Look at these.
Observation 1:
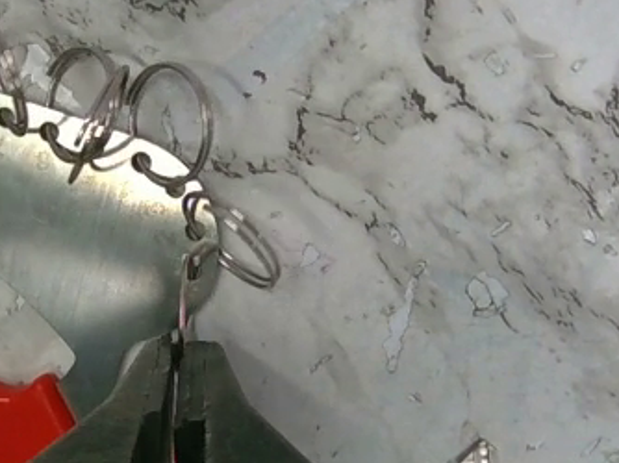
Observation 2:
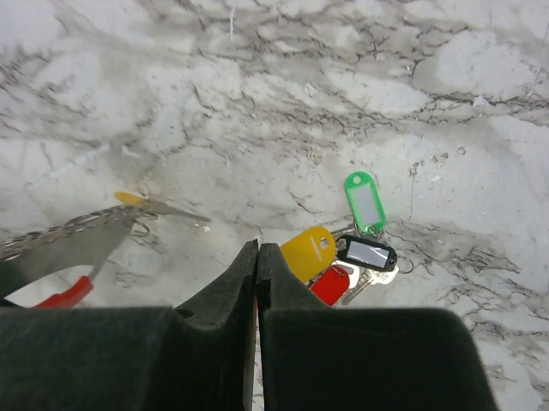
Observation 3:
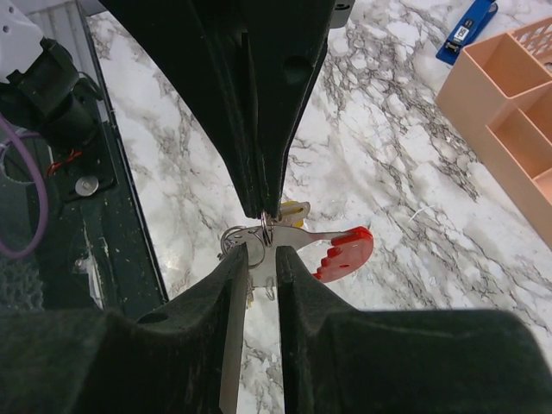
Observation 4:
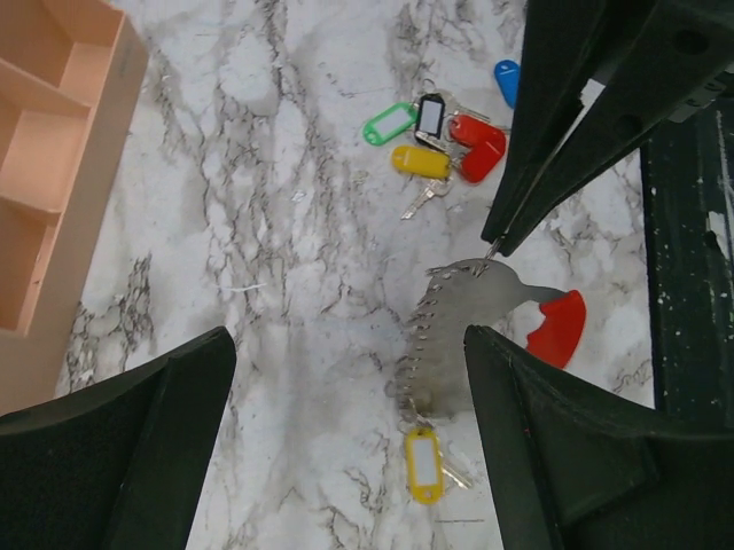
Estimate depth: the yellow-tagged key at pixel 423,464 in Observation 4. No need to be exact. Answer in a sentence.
Relative to the camera, the yellow-tagged key at pixel 423,464 in Observation 4 sits at a depth of 0.30 metres.
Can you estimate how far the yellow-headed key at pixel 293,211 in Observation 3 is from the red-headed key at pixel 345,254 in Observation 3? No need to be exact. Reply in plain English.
Straight-line distance, the red-headed key at pixel 345,254 in Observation 3 to the yellow-headed key at pixel 293,211 in Observation 3: 0.05 metres.
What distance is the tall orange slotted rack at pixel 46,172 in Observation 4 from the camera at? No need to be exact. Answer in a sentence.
The tall orange slotted rack at pixel 46,172 in Observation 4 has a depth from the camera of 0.31 metres.
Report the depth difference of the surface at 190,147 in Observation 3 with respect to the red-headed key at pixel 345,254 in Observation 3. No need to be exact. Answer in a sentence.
The extra depth of the surface at 190,147 in Observation 3 over the red-headed key at pixel 345,254 in Observation 3 is 0.26 metres.
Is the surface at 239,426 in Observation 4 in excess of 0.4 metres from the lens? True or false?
False.
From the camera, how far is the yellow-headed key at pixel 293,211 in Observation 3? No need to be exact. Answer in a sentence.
The estimated depth of the yellow-headed key at pixel 293,211 in Observation 3 from the camera is 0.17 metres.
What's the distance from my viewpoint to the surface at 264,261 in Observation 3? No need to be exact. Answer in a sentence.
The distance from the camera to the surface at 264,261 in Observation 3 is 0.17 metres.
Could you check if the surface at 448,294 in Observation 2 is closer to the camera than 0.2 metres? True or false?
False.
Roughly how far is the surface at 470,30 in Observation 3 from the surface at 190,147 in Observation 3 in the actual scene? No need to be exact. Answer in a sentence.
The 3D distance between the surface at 470,30 in Observation 3 and the surface at 190,147 in Observation 3 comes to 0.42 metres.
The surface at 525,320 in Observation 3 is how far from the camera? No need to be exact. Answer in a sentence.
The z-distance from the camera to the surface at 525,320 in Observation 3 is 0.35 metres.
